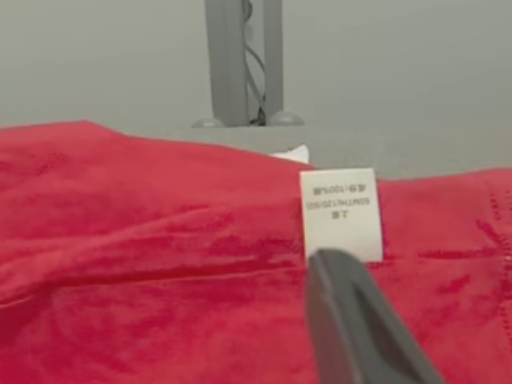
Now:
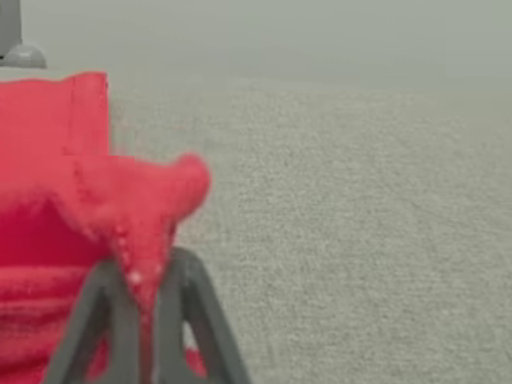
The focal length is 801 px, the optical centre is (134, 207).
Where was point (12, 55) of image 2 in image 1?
[274, 118]
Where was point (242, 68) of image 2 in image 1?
[503, 121]
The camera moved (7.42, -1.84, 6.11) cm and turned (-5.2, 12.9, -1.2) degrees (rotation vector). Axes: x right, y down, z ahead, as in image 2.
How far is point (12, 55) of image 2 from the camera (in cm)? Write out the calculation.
Match in image 1: (274, 118)
Lens distortion: small
With the camera's turn undone = (274, 118) rotated by (5.2, -12.9, 1.2) degrees = (95, 46)
Disparity in x = 95 - 12 = 83 px
Pixels from centre = 95 - 134 = -39 px
Depth = (focal length × move right - pixels from centre × move ahead) / disparity = (801 × 7.42 - (-39) × 6.11) / 83 = (5943.42 - (-238.29)) / 83 = 6181.71 / 83 = 74.5 cm
